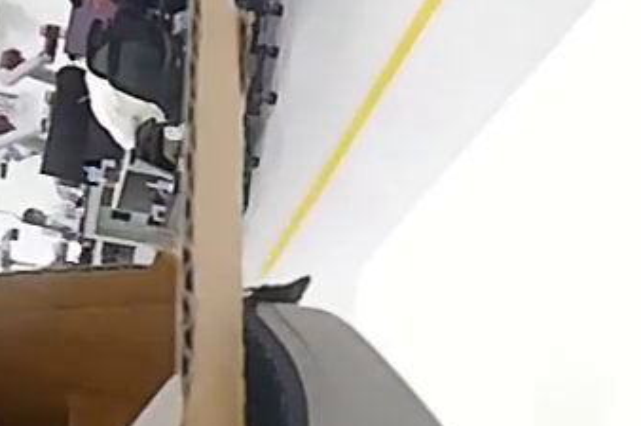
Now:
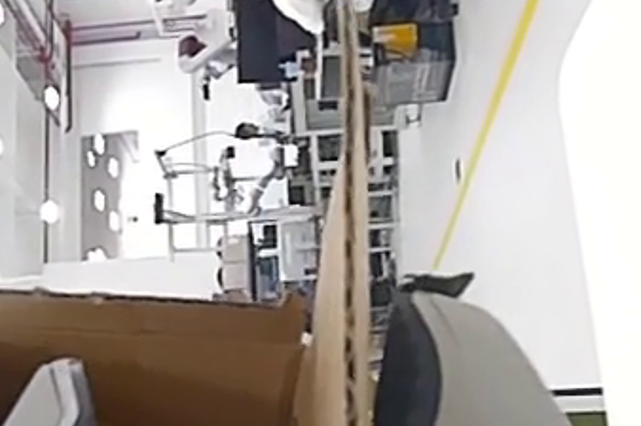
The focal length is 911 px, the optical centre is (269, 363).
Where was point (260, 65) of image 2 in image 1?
[64, 161]
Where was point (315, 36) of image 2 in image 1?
[124, 151]
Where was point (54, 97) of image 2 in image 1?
out of view
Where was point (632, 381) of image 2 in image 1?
out of view
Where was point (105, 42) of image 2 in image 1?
out of view
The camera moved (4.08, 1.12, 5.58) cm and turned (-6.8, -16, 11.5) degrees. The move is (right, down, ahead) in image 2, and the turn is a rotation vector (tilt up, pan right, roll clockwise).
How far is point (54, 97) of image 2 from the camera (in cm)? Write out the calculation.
In image 1: out of view, so can't triangulate
Depth by eye ≈ 714.8 cm
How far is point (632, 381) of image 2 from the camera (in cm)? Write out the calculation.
In image 1: out of view, so can't triangulate
Depth by eye ≈ 54.0 cm
